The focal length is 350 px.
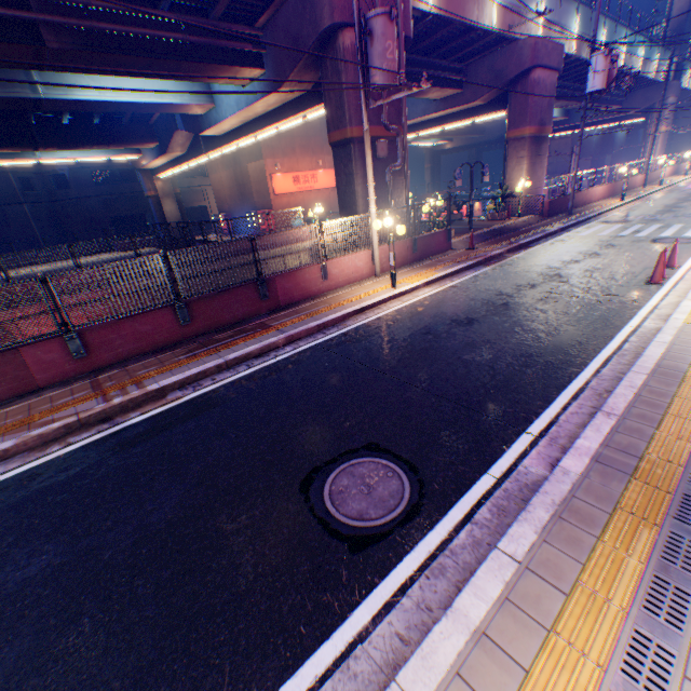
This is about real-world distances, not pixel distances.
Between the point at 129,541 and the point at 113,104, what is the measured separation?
19359 millimetres

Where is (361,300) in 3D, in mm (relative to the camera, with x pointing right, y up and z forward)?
(476, 1362, 10500)

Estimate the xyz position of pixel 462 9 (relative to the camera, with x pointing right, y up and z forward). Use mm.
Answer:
(5258, 15096, 15508)

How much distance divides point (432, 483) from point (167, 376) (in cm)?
580

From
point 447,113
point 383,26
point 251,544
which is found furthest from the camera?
point 447,113

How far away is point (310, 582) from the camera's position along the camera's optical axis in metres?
3.28

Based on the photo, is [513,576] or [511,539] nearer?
[513,576]

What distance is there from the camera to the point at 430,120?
83.6 feet

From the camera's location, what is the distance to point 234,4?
1212 cm

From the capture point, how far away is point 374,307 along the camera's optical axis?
10.3 meters

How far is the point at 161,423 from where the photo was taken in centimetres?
605

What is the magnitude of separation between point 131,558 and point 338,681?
2.55 metres

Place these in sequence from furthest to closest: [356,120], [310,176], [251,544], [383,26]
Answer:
[310,176] > [356,120] > [383,26] > [251,544]

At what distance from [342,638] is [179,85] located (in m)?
21.9

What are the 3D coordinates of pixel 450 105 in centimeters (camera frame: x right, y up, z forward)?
(688, 1570, 2258)

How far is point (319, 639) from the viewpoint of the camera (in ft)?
9.36

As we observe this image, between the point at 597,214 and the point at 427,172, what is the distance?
46.6m

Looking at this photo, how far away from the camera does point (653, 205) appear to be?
73.4 ft

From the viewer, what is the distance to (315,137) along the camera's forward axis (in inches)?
1193

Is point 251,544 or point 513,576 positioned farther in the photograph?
point 251,544

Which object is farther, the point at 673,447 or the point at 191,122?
the point at 191,122

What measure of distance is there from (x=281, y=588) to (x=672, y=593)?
3.21m

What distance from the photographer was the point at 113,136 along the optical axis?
79.4 ft
